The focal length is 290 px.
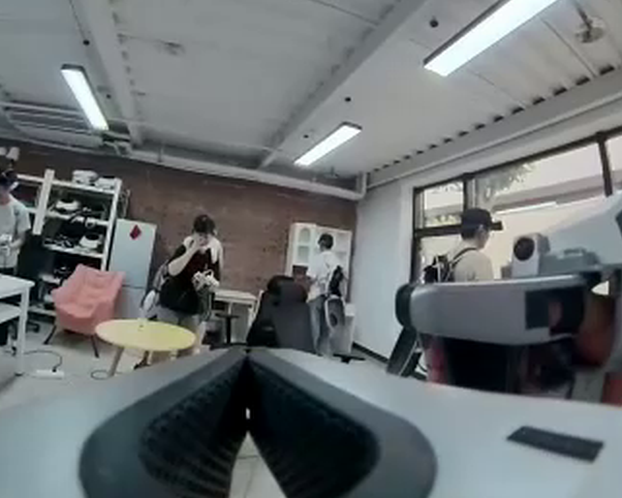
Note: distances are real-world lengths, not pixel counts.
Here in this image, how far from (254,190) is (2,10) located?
153.59 inches

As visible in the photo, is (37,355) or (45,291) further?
(45,291)

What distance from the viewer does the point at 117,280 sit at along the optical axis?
2935 millimetres

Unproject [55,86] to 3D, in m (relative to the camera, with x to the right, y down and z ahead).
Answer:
(-2.842, -1.836, 2.183)

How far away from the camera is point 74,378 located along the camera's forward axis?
184.7 centimetres

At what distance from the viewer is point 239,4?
151.1 centimetres

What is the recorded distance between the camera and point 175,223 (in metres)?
3.991

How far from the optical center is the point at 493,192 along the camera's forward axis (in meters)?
3.464

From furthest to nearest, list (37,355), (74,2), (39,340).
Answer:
(39,340)
(37,355)
(74,2)

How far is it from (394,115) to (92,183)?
3795mm

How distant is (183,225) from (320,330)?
8.087 feet

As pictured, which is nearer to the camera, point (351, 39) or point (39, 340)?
point (351, 39)

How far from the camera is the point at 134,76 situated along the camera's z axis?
2240mm

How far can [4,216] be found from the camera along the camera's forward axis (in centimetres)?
157.2

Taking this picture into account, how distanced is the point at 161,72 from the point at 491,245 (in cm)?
411.7

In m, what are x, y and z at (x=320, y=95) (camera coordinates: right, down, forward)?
(0.139, -1.413, 2.539)

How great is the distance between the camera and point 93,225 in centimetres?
314.0

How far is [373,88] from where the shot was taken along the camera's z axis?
8.264 ft

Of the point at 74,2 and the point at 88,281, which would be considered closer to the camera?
the point at 74,2

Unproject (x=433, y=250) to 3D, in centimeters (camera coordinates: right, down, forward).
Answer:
(174.9, 5.0, 425.3)

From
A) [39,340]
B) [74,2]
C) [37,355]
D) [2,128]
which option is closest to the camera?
[74,2]

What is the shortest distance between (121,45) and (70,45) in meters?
0.529

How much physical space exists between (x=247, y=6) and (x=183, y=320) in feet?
7.910
